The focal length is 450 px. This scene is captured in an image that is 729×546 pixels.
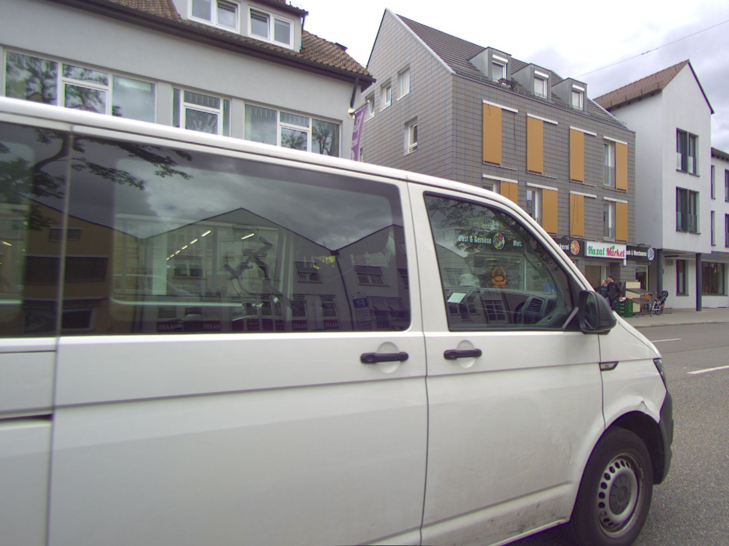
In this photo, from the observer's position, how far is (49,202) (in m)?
2.60

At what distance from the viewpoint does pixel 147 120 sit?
55.0 inches

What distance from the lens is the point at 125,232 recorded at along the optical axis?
4.51 ft

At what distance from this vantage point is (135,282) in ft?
4.44

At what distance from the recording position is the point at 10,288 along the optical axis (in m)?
2.62

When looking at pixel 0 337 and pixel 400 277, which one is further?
pixel 0 337

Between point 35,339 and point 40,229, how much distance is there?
1.83 metres

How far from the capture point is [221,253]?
150 centimetres

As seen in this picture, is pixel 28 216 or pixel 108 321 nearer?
pixel 28 216

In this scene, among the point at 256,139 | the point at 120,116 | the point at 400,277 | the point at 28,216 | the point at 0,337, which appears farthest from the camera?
the point at 0,337

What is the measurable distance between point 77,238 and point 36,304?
171 centimetres

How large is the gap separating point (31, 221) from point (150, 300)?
1.69m

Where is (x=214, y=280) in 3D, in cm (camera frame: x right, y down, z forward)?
(-48, 2, 148)

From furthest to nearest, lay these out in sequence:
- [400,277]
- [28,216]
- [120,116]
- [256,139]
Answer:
[400,277]
[256,139]
[120,116]
[28,216]

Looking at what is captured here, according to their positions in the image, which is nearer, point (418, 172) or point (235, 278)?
point (235, 278)

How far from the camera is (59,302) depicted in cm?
271

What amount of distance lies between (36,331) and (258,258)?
174 centimetres

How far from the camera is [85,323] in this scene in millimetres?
2767

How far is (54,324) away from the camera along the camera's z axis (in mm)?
2678

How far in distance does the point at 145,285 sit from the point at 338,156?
0.76 m

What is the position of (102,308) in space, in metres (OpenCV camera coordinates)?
(-1.57, 0.21, 2.79)

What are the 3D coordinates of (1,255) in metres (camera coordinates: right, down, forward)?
(-1.99, -0.09, 2.58)

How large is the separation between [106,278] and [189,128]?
1.57 feet
